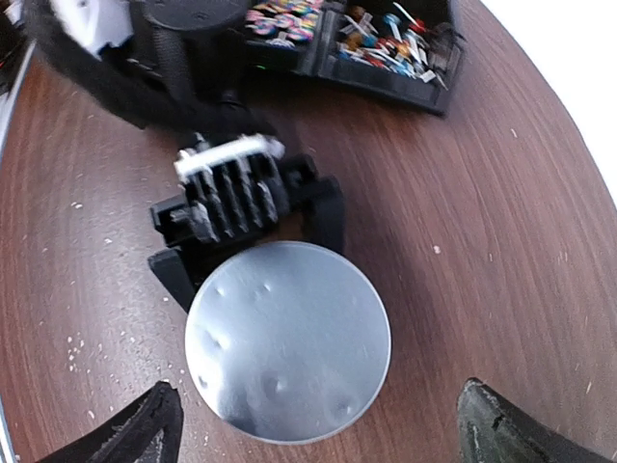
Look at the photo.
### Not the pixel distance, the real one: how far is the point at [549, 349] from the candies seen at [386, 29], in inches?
14.9 in

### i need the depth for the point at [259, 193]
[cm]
14.6 cm

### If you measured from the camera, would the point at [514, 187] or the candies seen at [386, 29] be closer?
The point at [514, 187]

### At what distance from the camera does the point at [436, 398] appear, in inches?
8.3 in

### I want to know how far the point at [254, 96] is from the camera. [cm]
28.5 cm

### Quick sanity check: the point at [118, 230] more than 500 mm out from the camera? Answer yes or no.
No

